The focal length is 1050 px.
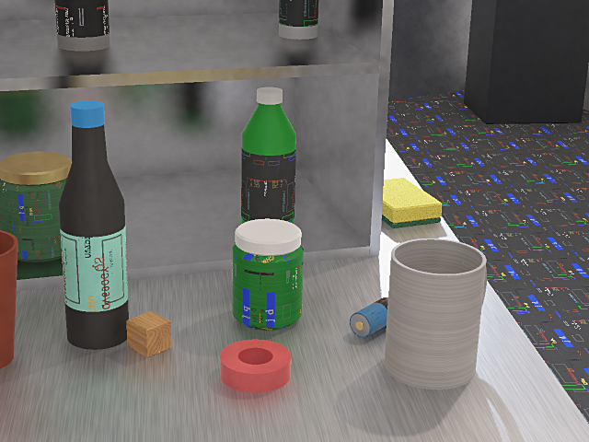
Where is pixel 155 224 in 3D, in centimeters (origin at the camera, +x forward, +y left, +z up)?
(126.9, 16.9, -0.4)

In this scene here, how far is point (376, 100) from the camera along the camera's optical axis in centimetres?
115.9

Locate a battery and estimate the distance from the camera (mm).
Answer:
(370, 319), 1022 mm

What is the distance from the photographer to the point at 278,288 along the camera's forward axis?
1021 millimetres

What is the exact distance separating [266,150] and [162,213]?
184 millimetres

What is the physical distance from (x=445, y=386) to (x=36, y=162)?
513mm

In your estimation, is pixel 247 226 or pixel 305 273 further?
pixel 305 273

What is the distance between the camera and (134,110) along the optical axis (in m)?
1.402

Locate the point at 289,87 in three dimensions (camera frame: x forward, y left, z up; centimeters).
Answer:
(145.5, 0.7, 18.4)

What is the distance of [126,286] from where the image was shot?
3.287 ft

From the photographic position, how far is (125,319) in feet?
3.309

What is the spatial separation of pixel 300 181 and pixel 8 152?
388mm

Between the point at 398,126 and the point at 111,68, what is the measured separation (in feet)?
10.460

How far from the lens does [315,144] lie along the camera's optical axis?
1.389 meters

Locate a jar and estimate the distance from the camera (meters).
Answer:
(267, 274), 1.013 meters

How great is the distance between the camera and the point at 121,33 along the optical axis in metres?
1.255

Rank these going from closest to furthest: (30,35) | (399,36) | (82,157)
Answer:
(82,157) → (30,35) → (399,36)

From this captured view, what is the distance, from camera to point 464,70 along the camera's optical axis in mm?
4749
